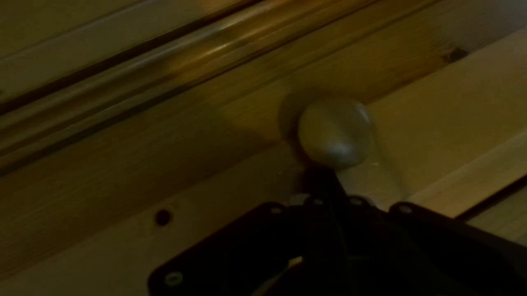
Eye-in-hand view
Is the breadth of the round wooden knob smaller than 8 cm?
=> Yes
